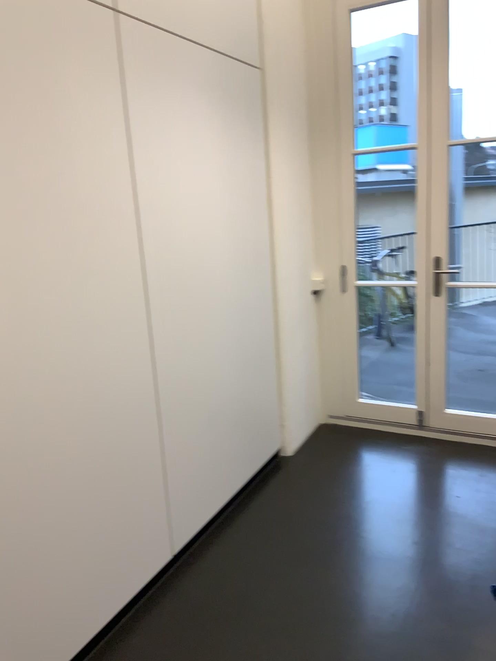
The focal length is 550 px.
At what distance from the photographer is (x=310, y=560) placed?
2299mm

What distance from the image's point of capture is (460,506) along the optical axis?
8.65ft

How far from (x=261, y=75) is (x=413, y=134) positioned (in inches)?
36.8

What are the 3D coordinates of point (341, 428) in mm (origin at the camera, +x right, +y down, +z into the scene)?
(614, 688, 3604)

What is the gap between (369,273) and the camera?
354 centimetres

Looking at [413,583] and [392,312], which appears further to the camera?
[392,312]

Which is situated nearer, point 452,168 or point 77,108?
point 77,108

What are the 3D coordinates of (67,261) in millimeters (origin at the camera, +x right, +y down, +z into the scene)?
(-557, -194, 1712)

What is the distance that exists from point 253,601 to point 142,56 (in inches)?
81.0

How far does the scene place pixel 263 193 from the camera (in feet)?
9.61

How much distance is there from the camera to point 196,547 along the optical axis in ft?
7.99

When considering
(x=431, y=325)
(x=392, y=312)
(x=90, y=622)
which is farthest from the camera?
(x=392, y=312)

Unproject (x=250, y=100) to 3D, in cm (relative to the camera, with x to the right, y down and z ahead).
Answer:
(2, -113, 279)

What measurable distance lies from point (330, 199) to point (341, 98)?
1.91ft

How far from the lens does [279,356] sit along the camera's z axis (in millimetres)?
3143

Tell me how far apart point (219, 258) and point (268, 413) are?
40.3 inches

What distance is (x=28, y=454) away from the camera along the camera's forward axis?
1.61 meters

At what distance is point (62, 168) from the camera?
66.2 inches

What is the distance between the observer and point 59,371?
5.57ft

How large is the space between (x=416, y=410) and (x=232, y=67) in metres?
2.22

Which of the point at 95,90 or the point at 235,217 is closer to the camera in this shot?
the point at 95,90

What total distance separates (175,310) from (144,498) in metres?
0.75

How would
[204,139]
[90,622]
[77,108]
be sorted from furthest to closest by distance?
[204,139] > [90,622] > [77,108]
